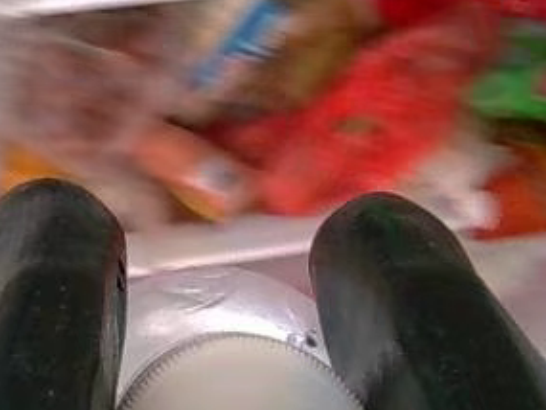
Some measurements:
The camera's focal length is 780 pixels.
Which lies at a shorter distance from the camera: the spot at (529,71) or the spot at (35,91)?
The spot at (35,91)
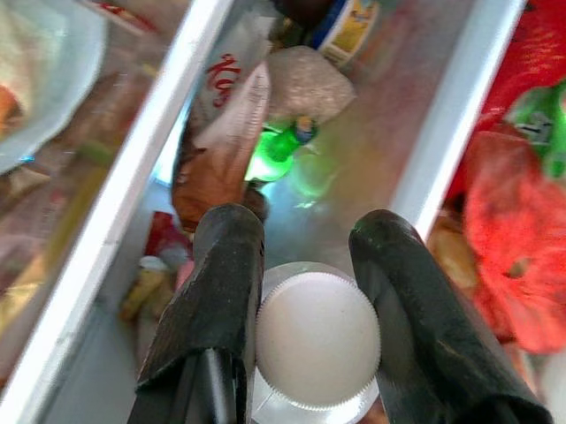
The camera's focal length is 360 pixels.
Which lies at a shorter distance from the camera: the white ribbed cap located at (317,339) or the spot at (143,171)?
The white ribbed cap located at (317,339)
